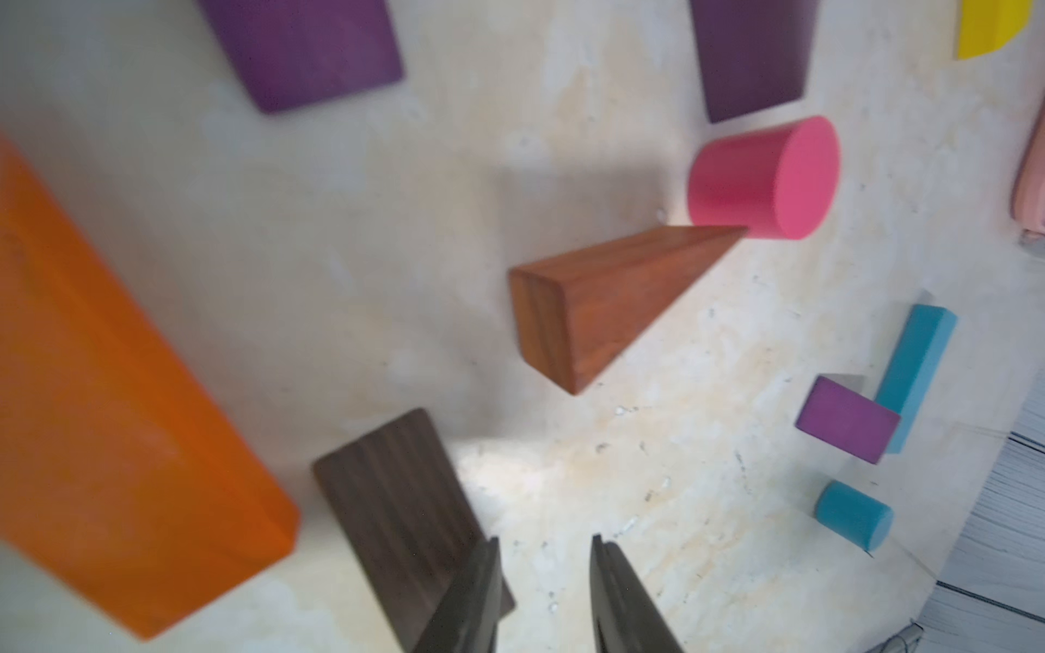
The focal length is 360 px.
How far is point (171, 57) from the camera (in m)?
0.06
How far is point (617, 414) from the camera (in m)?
0.13
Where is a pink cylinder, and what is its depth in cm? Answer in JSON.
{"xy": [763, 178], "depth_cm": 10.0}
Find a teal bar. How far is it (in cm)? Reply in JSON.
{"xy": [930, 322], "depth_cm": 22.1}
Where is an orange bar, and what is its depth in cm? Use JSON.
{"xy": [143, 504], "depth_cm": 6.7}
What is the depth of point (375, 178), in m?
0.08
